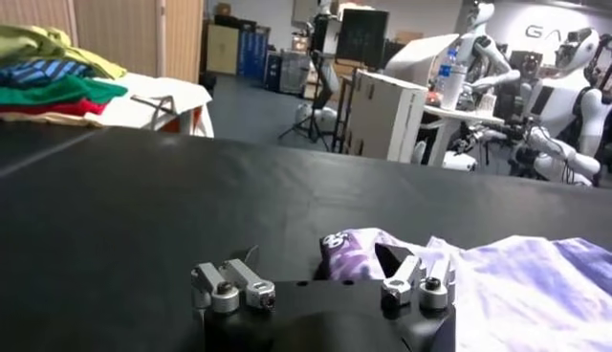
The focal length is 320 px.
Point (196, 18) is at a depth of 224.3 centimetres.
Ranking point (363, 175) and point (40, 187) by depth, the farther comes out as point (363, 175).
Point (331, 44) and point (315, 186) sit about 290.2 centimetres from each other.
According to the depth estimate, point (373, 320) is 14.3 centimetres from the camera.
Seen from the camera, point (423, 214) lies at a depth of 41.6 centimetres.
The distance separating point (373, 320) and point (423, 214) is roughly 30.0 centimetres.
